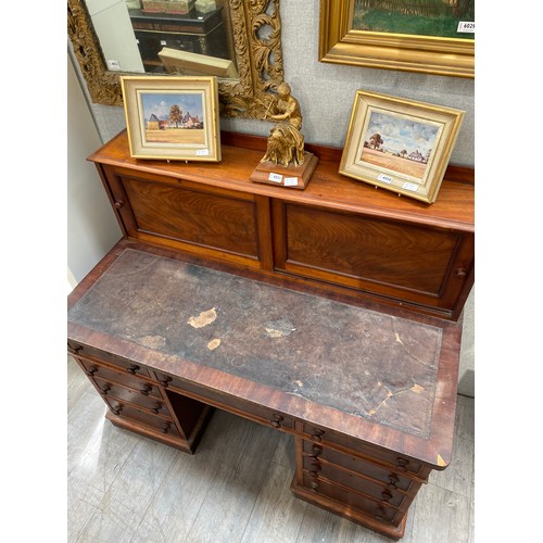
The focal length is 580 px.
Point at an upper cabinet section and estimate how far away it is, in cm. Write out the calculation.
Pixel: (301, 224)
Edge pixels: (89, 159), (474, 260)
Apparent span = √((474 − 89)² + (260 − 159)²) = 398 px
Real span ≈ 130.0 cm
Distance from the camera = focal length × real span ÷ apparent span = 580 × 130.0 ÷ 398 = 189.4 cm
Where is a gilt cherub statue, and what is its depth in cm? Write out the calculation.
Pixel: (285, 143)
Edge pixels: (281, 83), (287, 186)
Apparent span = √((287 − 281)² + (186 − 83)²) = 103 px
Real span ≈ 32.3 cm
Distance from the camera = focal length × real span ÷ apparent span = 580 × 32.3 ÷ 103 = 181.9 cm
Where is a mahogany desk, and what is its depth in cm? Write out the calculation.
Pixel: (283, 318)
Edge pixels: (114, 247), (453, 390)
Apparent span = √((453 − 114)² + (390 − 247)²) = 368 px
Real span ≈ 120.5 cm
Distance from the camera = focal length × real span ÷ apparent span = 580 × 120.5 ÷ 368 = 189.9 cm
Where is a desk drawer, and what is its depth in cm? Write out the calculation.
Pixel: (228, 403)
Edge pixels: (156, 377), (293, 426)
Apparent span = √((293 − 156)² + (426 − 377)²) = 145 px
Real span ≈ 47.5 cm
Distance from the camera = focal length × real span ÷ apparent span = 580 × 47.5 ÷ 145 = 190.0 cm
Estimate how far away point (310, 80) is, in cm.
177.3
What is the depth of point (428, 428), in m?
1.658
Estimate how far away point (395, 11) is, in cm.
156.6
